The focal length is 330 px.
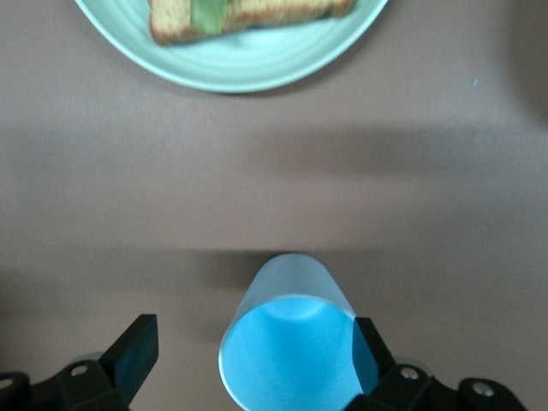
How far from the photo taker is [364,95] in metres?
0.21

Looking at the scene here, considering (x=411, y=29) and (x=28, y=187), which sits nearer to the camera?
(x=411, y=29)

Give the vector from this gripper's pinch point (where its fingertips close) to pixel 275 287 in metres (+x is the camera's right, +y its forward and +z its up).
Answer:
(0.010, 0.008, 0.022)

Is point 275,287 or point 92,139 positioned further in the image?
point 92,139

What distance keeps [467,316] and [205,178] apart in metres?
0.22

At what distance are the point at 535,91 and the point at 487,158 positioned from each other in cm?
4.9

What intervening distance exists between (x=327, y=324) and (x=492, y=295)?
125mm

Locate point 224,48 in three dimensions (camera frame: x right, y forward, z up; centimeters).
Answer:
(-3.2, 20.3, 9.9)

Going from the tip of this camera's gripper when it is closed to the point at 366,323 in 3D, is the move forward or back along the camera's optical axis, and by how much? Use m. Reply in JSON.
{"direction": "back", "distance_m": 0.023}

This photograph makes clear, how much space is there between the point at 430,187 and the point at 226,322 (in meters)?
0.18

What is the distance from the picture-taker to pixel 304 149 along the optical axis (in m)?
0.22

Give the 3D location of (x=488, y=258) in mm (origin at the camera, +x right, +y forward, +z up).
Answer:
(151, 235, -35)

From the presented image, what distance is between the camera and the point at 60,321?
25.6cm

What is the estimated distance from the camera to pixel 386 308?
0.25 meters

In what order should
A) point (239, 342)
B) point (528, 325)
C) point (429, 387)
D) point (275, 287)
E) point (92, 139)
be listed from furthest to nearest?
point (528, 325), point (92, 139), point (239, 342), point (275, 287), point (429, 387)

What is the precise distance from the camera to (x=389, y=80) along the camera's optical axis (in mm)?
209

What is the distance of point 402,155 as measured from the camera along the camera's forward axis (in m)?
0.22

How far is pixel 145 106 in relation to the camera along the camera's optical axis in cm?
21.7

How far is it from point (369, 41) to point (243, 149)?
0.10m

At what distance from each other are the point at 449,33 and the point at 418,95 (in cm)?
3.9

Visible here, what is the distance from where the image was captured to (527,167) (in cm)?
22.0

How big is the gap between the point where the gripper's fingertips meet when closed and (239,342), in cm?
4.1

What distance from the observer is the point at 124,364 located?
0.12 metres

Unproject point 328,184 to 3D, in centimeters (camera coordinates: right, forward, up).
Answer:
(3.5, 22.6, 1.7)

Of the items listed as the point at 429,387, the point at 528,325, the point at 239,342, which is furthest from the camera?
the point at 528,325

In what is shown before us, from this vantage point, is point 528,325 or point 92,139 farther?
point 528,325

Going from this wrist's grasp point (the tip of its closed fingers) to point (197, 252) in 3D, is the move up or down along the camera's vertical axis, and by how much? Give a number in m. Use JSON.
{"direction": "up", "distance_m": 0.031}
